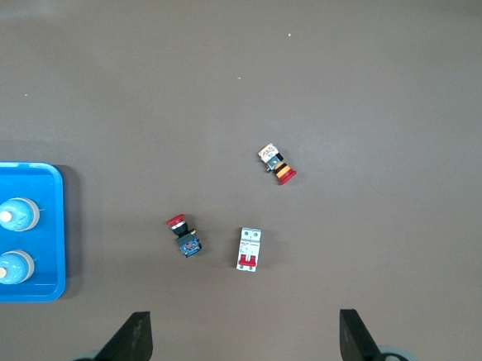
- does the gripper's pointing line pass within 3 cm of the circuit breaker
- no
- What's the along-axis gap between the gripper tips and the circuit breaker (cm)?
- That'd be 40.1 cm.
